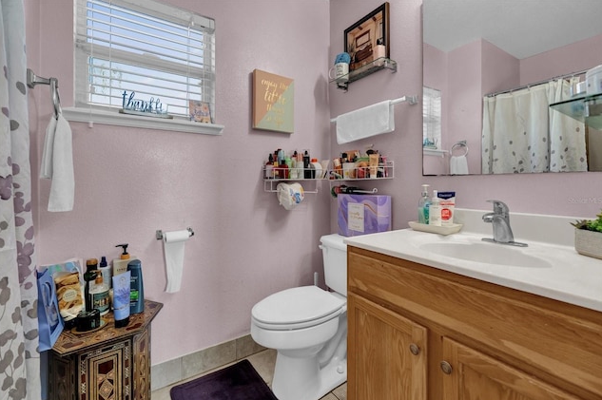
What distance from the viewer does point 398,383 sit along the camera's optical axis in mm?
880

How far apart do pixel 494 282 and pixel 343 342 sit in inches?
46.4

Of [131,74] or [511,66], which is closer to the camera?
[511,66]

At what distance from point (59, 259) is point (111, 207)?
0.31 meters

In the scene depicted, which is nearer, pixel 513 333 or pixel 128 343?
pixel 513 333

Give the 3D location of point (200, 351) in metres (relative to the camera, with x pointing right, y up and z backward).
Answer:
(-0.60, -0.89, -1.56)

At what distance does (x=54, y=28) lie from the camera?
3.90ft

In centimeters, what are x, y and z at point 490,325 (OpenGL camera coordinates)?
(47, -31, -67)

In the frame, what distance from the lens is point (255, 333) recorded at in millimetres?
1290

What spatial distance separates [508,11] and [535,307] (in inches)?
47.9

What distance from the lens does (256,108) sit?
168 centimetres

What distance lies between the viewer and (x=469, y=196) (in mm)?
1262

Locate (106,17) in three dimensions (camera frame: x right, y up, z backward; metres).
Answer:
(-0.98, 0.92, -1.33)

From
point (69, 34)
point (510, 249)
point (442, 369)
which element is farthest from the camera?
point (69, 34)

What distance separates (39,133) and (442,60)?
1.92 metres

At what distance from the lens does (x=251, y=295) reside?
174cm

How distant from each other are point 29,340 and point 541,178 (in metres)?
1.82

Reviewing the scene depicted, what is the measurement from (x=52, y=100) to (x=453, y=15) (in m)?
1.81

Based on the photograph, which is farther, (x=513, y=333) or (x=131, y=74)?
(x=131, y=74)

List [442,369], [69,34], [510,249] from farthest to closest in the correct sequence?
[69,34], [510,249], [442,369]

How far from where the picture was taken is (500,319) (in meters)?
0.65

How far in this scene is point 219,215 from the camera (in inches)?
63.5

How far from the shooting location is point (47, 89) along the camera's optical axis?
1.18 m
